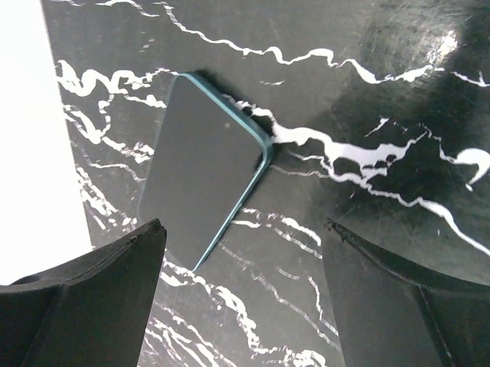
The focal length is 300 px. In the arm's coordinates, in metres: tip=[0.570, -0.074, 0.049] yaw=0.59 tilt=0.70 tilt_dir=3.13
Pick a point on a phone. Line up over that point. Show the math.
Phone: pixel (213, 153)
Where the gripper would land: (275, 199)
Gap right in the image ≈ -0.042 m
Gap up in the image ≈ 0.020 m
Image right, in the arm's axes = (cos(yaw), sin(yaw)) = (cos(0.59), sin(0.59)) = (0.831, 0.556)
Image up, in the arm's axes = (-sin(yaw), cos(yaw)) = (-0.556, 0.831)
Move = gap right × image right + gap up × image up = -0.042 × (0.831, 0.556) + 0.020 × (-0.556, 0.831) = (-0.046, -0.007) m
Target = tip + move = (0.570, -0.074) + (-0.046, -0.007) = (0.524, -0.081) m
Distance to move = √((-0.046)² + (-0.007)²) = 0.047 m
Already lined up (within 0.02 m)? 0.047 ≥ 0.02, so no
